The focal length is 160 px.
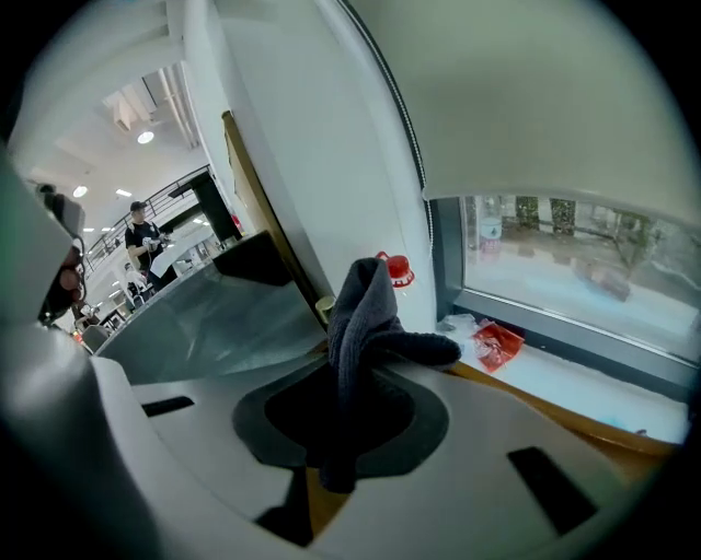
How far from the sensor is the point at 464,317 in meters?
0.380

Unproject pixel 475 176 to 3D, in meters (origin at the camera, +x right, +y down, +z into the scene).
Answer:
(0.174, -0.136, 0.174)

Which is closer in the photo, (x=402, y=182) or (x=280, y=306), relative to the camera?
(x=280, y=306)

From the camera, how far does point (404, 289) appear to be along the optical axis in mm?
208

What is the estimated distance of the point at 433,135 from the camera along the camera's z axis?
18.3 cm

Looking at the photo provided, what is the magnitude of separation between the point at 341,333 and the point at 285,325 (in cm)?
11.7

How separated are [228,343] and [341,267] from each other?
164mm

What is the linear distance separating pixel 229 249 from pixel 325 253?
0.106 meters

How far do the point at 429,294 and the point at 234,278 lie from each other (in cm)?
39.7

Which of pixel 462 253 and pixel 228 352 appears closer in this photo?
pixel 228 352

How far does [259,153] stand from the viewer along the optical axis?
15.9cm

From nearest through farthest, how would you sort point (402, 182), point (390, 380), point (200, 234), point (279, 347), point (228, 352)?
point (390, 380) < point (228, 352) < point (279, 347) < point (402, 182) < point (200, 234)

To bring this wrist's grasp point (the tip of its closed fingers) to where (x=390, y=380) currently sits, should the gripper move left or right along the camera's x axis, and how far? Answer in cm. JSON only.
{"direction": "right", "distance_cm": 2.6}

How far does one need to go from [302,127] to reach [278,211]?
0.114 m

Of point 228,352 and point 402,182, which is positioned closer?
point 228,352

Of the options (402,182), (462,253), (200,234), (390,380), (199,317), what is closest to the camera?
(390,380)

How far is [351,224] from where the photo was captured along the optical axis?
0.211 m

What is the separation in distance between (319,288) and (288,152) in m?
0.190

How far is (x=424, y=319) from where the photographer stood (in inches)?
15.74

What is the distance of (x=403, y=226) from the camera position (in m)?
0.273

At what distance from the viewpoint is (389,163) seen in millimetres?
225

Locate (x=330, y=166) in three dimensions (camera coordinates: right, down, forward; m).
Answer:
(-0.024, -0.130, 0.176)

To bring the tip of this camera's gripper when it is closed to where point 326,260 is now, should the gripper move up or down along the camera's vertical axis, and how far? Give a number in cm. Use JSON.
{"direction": "up", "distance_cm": 7.1}

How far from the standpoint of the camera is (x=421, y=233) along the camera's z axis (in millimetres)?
307

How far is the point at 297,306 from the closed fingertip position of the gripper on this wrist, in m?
0.100

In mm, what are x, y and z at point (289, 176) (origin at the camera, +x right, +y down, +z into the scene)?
(-64, -104, 153)

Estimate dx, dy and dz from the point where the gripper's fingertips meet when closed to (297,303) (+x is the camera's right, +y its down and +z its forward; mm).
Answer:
(-55, -19, 81)
